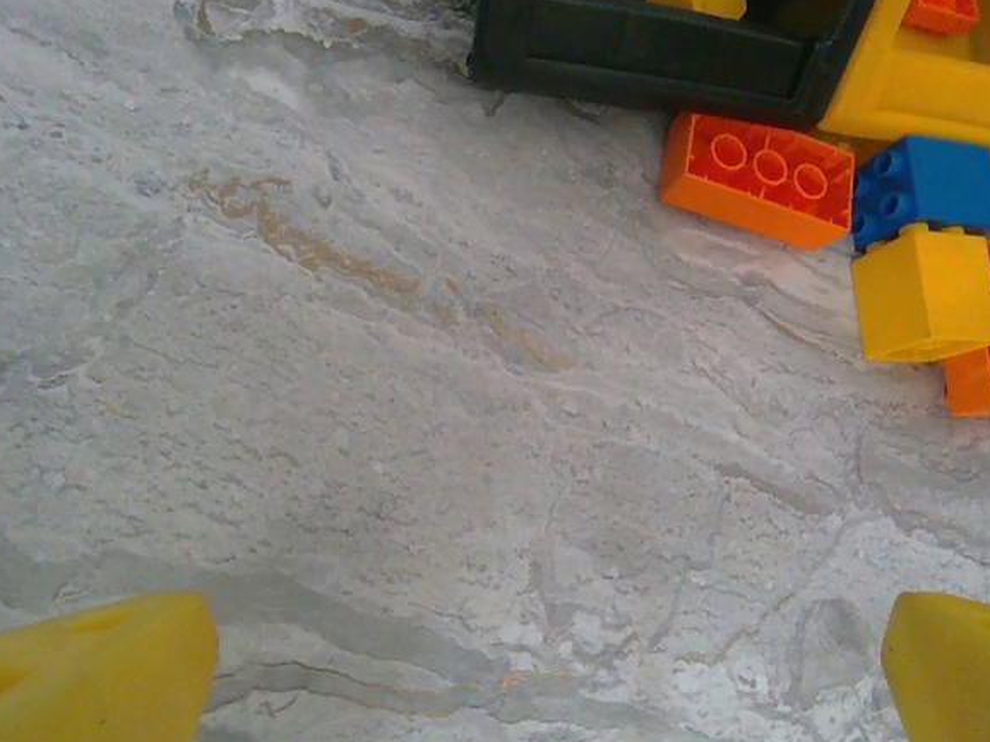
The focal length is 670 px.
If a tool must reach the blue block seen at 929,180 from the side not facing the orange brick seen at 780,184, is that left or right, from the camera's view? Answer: Right.
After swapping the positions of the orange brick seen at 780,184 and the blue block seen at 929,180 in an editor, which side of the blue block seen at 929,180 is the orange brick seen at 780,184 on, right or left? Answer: Right.
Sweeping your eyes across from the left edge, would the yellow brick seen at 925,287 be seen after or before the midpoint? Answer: After.
